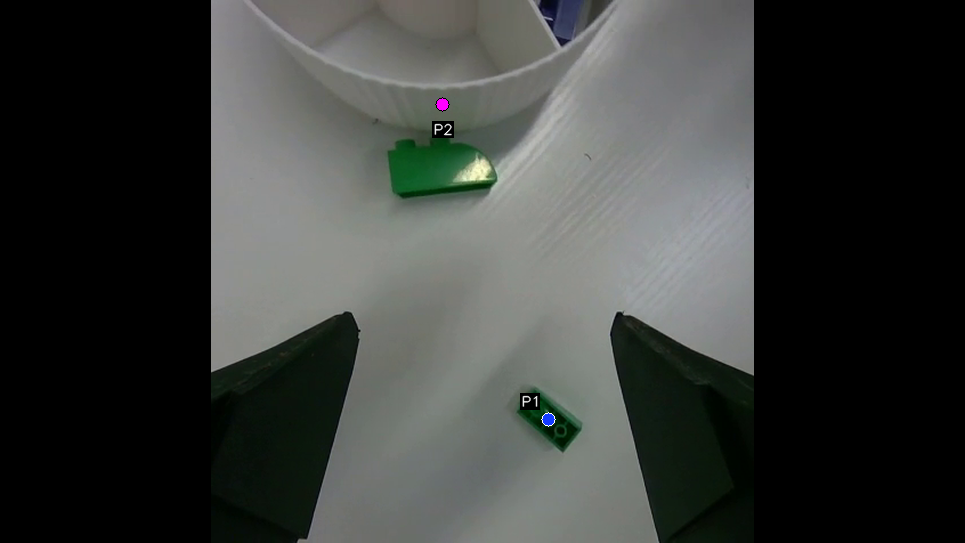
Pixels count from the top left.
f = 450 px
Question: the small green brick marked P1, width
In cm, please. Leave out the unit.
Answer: 1.8

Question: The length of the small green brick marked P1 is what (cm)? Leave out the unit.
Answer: 3.4

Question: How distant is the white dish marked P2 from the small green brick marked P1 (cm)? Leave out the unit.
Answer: 16.5

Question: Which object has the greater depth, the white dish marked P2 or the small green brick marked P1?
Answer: small green brick

